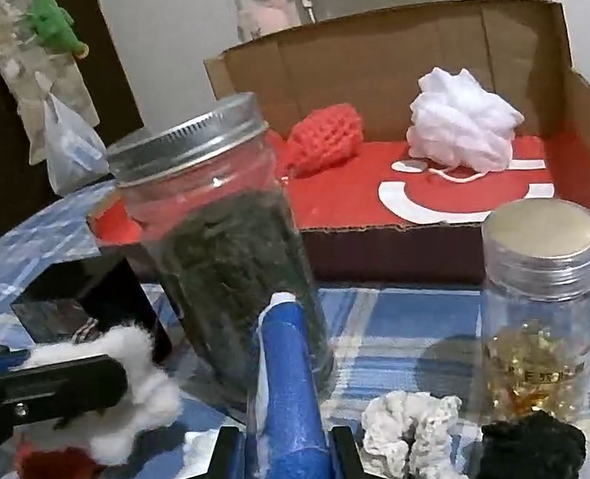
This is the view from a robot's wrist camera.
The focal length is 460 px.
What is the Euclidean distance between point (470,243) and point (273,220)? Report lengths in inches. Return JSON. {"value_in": 4.1}
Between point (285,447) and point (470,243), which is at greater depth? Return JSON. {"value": "point (470,243)"}
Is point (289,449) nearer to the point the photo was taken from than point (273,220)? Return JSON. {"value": true}
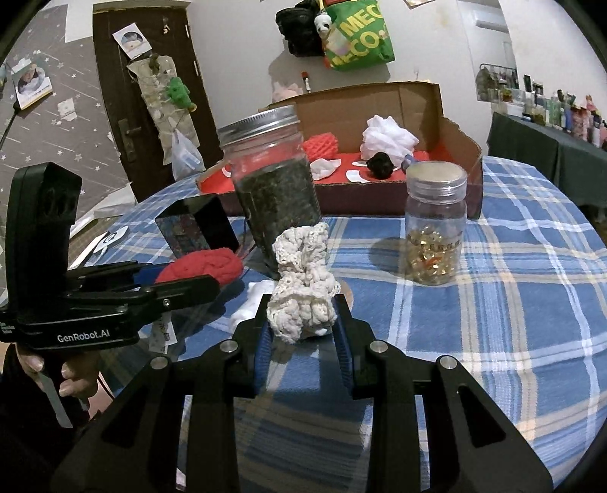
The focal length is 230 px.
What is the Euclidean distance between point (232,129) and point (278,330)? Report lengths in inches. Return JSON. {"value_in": 4.5}
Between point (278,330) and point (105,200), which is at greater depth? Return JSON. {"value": "point (105,200)"}
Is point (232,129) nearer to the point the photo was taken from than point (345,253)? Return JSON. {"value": true}
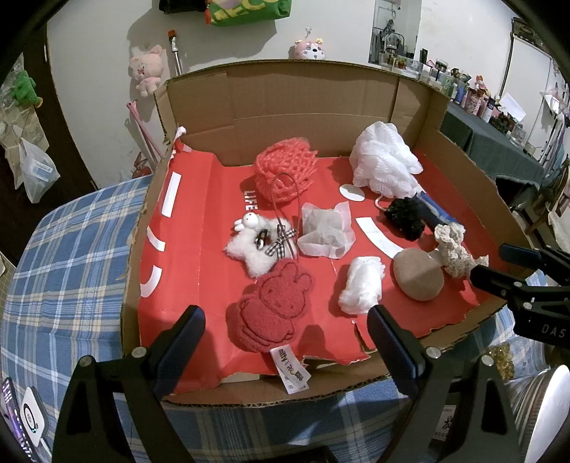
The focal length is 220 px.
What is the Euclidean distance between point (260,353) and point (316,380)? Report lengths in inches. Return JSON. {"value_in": 1.8}
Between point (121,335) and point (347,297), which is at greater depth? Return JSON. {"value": "point (347,297)"}
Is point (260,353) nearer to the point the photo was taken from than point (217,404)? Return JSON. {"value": false}
